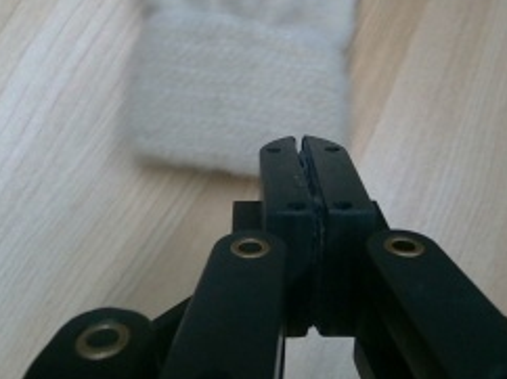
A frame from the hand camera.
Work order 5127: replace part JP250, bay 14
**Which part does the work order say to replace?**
The work order says to replace part JP250.

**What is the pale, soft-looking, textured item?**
A piece of knitted fabric

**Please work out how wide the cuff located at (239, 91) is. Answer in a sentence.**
The breadth of the cuff located at (239, 91) is about 0.079 m.

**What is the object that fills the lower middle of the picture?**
A black gripper

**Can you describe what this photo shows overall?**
A black gripper with its jaws nearly closed reaches in from the bottom of the picture. Beyond it, a blurry piece of pale knitted fabric lies on a light surface with a wood grain.

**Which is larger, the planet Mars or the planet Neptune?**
Neptune

